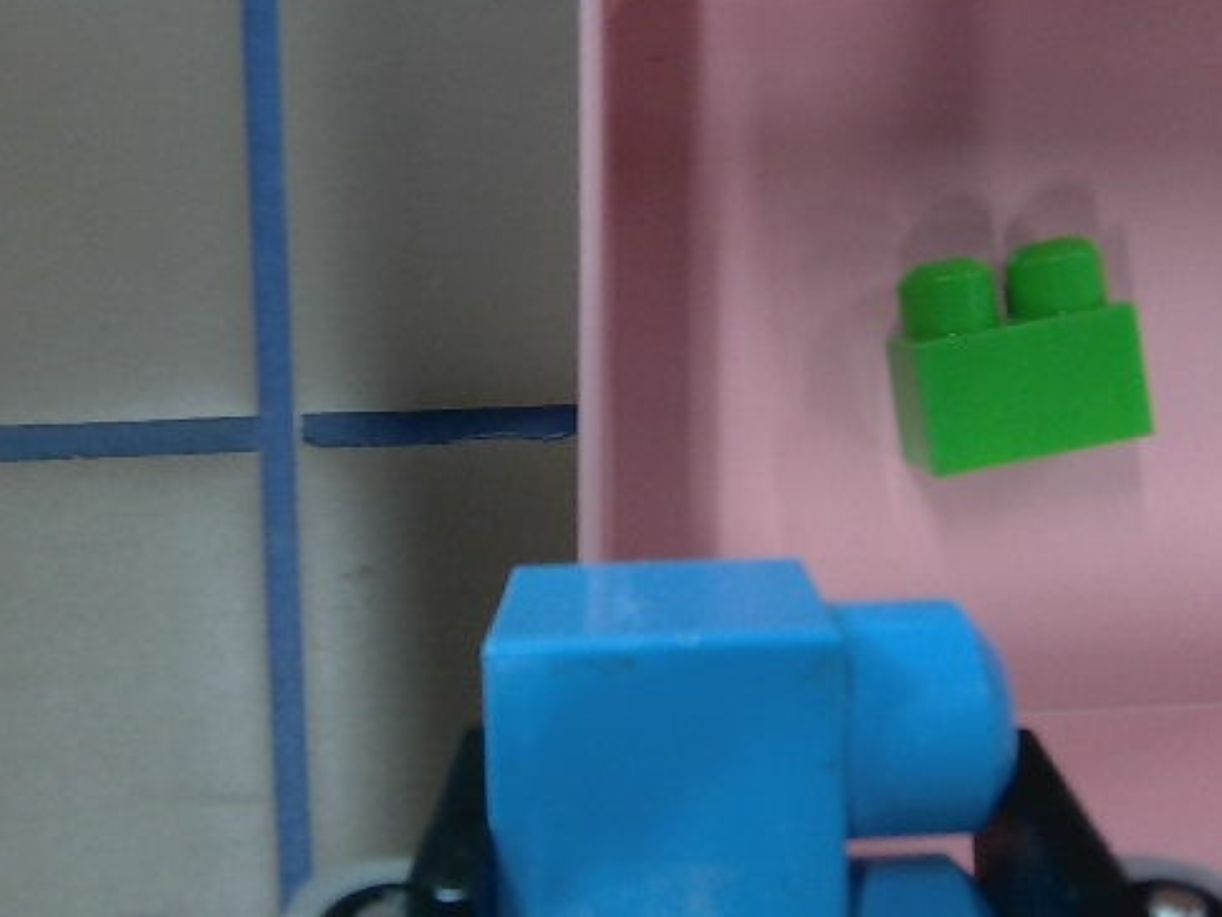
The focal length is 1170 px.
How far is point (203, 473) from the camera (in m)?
0.34
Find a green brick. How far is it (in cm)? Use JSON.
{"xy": [1044, 382], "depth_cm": 32.1}
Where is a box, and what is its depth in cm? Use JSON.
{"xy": [879, 49], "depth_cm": 34.6}
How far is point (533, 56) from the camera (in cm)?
34.0
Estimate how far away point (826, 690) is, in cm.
12.1
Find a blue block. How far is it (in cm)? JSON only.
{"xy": [660, 693], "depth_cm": 12.0}
